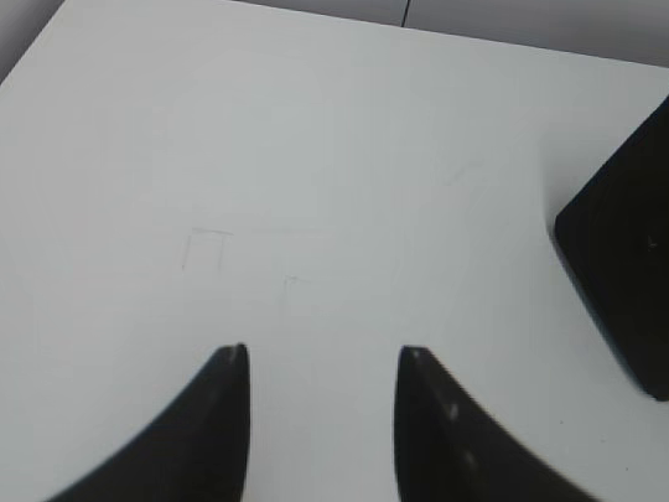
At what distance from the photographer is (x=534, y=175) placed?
49.6 cm

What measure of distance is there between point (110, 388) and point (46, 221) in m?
0.138

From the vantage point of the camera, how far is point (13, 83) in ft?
1.616

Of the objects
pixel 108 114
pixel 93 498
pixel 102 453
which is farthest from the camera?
pixel 108 114

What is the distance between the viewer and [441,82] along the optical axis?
0.571 m

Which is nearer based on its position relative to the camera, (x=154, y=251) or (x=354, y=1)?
(x=154, y=251)

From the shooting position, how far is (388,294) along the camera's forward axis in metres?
0.402

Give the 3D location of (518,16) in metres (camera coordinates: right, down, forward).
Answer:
(0.198, -0.252, 0.657)

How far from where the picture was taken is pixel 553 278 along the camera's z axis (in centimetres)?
42.8

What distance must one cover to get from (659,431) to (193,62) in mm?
454

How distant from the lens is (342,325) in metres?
0.383

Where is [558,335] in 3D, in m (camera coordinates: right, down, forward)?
(0.143, 0.054, 0.398)

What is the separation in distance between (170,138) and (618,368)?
35.5cm

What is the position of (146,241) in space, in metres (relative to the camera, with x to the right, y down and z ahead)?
(-0.127, -0.007, 0.407)

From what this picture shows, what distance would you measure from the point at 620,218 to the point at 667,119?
0.065 meters

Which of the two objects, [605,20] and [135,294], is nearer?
[135,294]

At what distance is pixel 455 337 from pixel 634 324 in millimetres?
105

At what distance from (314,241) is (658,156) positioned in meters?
0.217

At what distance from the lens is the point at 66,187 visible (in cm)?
42.7

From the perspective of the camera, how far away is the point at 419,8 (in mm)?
648

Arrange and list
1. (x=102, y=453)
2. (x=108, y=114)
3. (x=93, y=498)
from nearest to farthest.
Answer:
(x=93, y=498), (x=102, y=453), (x=108, y=114)

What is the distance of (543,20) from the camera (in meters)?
0.659

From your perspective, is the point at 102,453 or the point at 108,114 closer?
the point at 102,453
